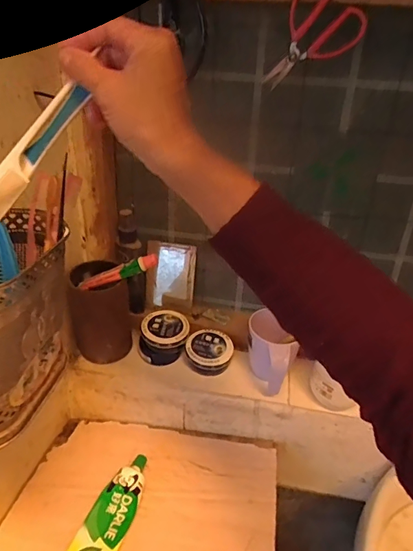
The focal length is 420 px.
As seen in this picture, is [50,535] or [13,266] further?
[50,535]

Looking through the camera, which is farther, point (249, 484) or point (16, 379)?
point (249, 484)

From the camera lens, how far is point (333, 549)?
30.48 inches

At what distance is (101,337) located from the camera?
2.025 ft

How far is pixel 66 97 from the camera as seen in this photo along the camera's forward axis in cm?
30.1

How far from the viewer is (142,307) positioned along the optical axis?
70.7 centimetres

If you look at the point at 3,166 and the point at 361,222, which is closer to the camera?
the point at 3,166

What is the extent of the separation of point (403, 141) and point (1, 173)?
0.482 metres

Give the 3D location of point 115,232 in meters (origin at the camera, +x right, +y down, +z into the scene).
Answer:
(-0.141, -0.066, 0.646)

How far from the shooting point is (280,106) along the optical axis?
54.4cm

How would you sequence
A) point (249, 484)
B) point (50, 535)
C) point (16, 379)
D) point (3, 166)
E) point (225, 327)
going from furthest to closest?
point (225, 327) > point (249, 484) > point (50, 535) > point (16, 379) > point (3, 166)

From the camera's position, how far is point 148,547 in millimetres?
505

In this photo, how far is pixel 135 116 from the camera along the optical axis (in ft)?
0.884

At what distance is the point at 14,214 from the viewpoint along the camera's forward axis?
0.403 meters

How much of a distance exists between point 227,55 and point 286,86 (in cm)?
8.6

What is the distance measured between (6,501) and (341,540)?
0.566m

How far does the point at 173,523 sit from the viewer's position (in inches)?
21.00

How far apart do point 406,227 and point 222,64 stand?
1.109 feet

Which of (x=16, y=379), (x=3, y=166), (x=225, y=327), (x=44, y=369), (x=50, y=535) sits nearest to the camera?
(x=3, y=166)

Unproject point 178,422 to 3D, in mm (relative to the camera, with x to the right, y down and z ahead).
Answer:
(-44, 231, 665)

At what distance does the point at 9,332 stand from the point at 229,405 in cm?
38.2

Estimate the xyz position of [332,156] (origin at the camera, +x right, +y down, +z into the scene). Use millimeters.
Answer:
(174, -164, 577)

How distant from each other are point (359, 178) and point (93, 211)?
38.6 cm
